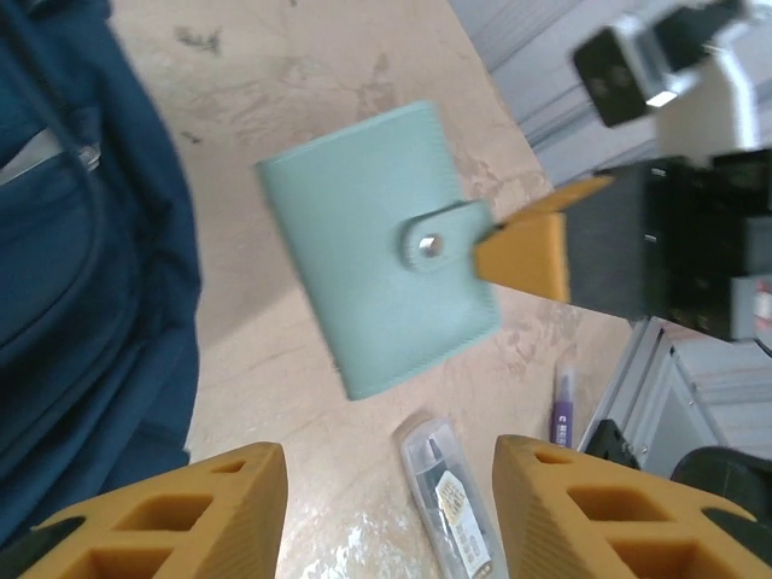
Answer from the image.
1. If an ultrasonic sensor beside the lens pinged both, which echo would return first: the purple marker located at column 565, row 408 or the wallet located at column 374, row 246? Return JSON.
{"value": "the wallet"}
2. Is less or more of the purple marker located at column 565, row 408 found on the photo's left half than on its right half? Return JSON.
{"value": "less"}
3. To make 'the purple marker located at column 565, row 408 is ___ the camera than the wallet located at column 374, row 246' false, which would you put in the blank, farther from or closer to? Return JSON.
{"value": "closer to"}
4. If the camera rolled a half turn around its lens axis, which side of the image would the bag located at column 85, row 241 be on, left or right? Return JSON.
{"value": "right"}
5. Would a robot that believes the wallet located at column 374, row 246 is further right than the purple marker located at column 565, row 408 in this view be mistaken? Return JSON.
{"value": "yes"}
